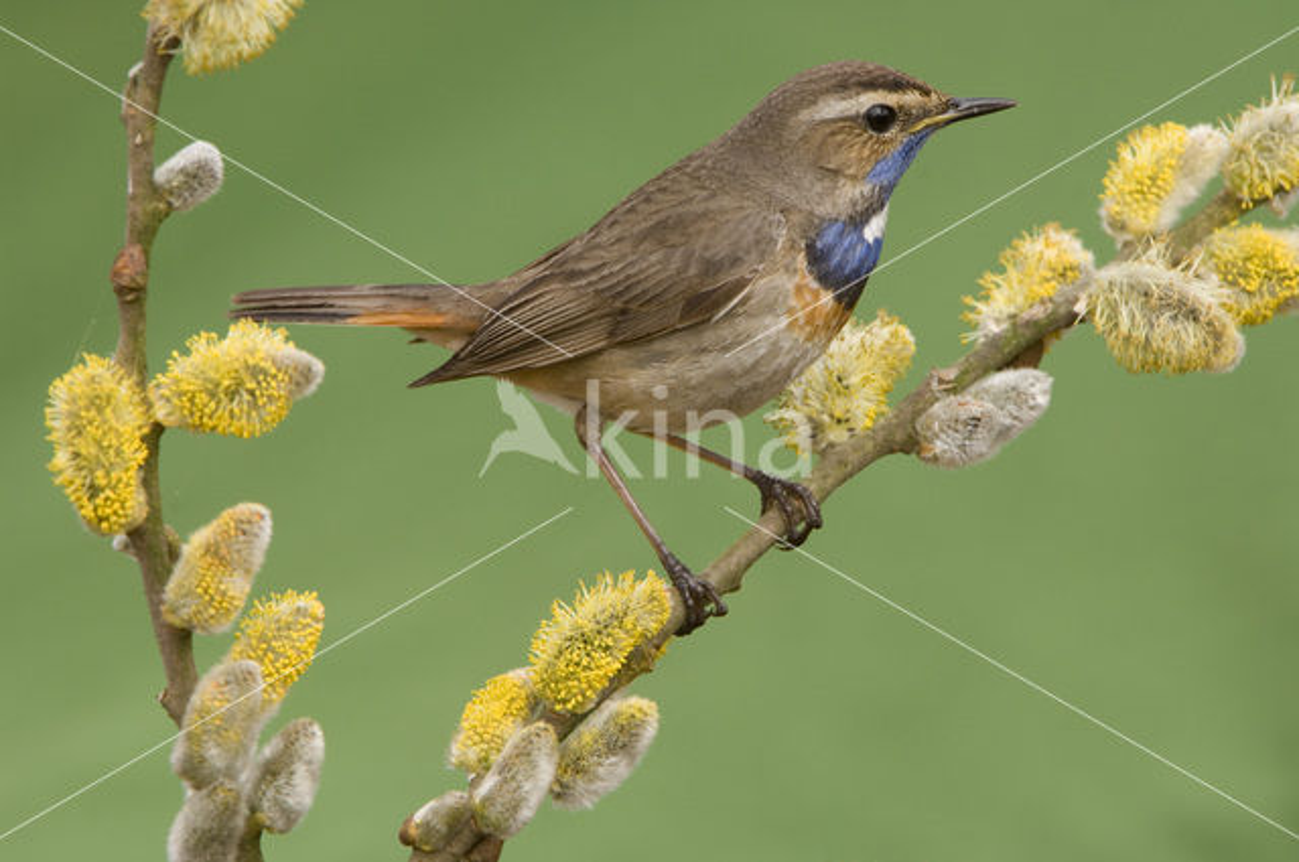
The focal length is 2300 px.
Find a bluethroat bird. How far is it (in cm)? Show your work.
Position in the image: (689, 280)
Opposite edges: (415, 384), (1011, 104)
Span in pixels = sqrt((1011 - 415)^2 + (384 - 104)^2) = 658 px
Real span ≈ 11.4 cm
Depth = focal length * real span / span in pixels = 2300 * 11.4 / 658 = 39.8 cm
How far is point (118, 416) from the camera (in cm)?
26.3
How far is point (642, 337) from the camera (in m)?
0.400
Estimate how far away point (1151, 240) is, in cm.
32.7
